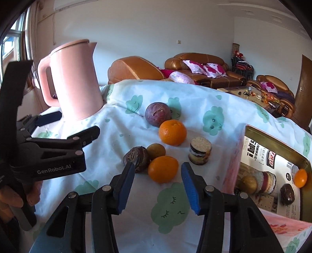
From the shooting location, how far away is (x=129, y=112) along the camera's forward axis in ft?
0.928

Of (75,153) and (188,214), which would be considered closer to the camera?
(75,153)

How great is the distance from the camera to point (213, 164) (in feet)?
0.538

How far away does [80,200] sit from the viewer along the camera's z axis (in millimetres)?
59

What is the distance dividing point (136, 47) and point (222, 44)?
2.753 m

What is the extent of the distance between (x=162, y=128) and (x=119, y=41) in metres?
2.294

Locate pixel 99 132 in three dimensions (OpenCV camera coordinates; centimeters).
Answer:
(-7.7, 0.8, 15.2)

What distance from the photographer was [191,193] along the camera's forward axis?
0.077m

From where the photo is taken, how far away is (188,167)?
100mm

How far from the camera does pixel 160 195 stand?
132 mm

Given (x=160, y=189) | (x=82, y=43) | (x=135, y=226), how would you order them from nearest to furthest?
1. (x=135, y=226)
2. (x=160, y=189)
3. (x=82, y=43)

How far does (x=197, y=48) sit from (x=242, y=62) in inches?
63.14

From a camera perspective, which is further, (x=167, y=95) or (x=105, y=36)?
(x=105, y=36)

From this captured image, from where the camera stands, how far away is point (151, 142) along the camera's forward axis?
0.694 feet

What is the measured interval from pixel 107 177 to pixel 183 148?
0.128 m

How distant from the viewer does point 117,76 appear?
1.411 m

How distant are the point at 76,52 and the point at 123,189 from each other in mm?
309

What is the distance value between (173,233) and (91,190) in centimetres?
12.0

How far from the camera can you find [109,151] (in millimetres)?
193

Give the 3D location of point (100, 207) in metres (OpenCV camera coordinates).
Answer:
(-0.032, 0.046, 0.052)

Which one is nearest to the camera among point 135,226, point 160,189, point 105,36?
point 135,226

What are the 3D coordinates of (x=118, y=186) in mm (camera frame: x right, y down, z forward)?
(-27, 42, 75)

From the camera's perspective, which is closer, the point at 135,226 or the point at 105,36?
the point at 135,226
